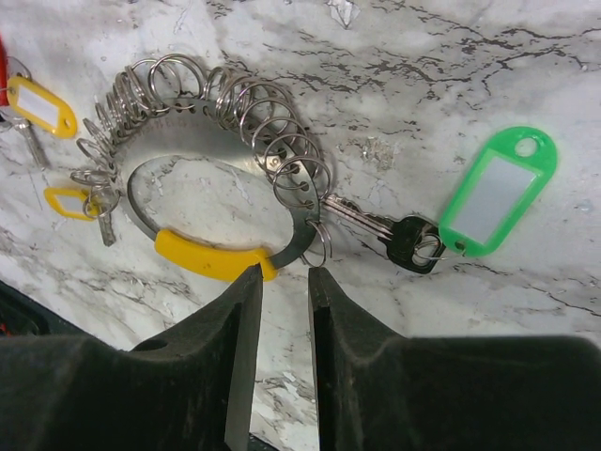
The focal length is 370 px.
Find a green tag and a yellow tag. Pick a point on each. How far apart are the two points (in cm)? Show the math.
Green tag: pixel (514, 166), depth ≈ 11.8 cm
Yellow tag: pixel (34, 102), depth ≈ 21.2 cm
Difference across the image ≈ 22.9 cm
Depth difference = 21.2 − 11.8 = 9.4 cm
Straight-line distance = √(difference across the image² + depth difference²) = √(22.9² + 9.4²) = 24.8 cm
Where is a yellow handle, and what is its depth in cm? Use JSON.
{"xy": [218, 263], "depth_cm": 19.6}
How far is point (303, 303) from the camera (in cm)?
18.9
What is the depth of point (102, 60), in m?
0.18
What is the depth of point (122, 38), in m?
0.17
